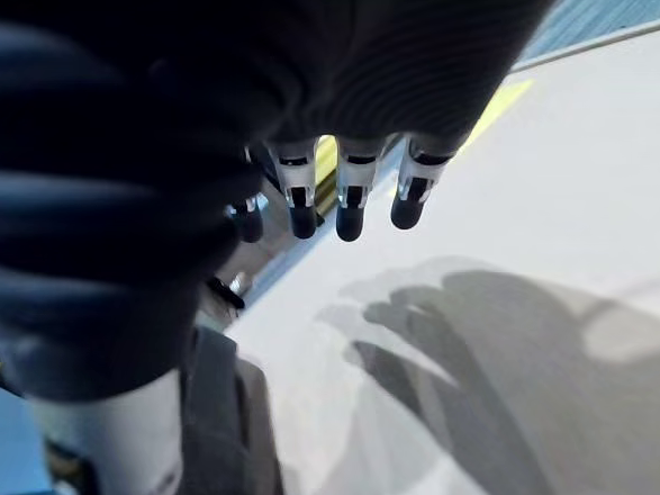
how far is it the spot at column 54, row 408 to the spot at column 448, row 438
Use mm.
About 97 mm
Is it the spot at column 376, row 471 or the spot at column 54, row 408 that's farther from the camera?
The spot at column 376, row 471
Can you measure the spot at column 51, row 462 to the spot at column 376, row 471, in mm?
About 85 mm
